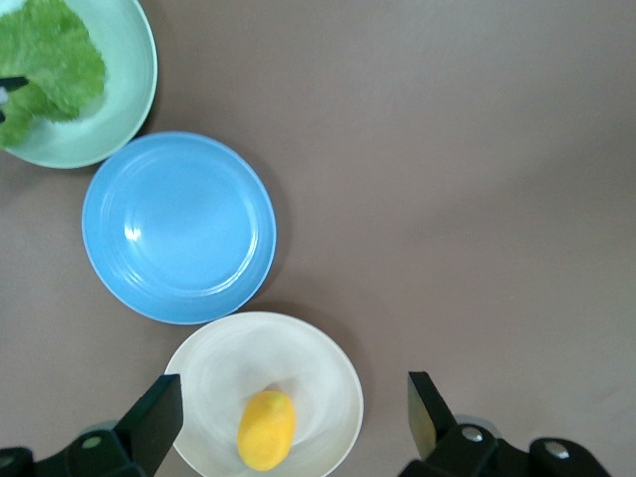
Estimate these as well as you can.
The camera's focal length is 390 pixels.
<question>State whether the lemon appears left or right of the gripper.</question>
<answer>left</answer>
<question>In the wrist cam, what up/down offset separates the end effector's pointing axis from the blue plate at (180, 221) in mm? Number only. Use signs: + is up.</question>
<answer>51</answer>
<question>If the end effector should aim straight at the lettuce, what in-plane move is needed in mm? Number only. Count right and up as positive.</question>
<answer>(-240, 215)</answer>
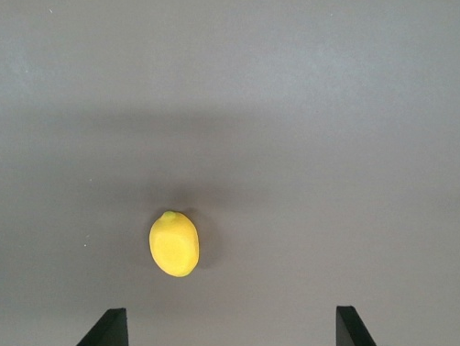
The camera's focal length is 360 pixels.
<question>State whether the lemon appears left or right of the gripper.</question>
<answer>left</answer>
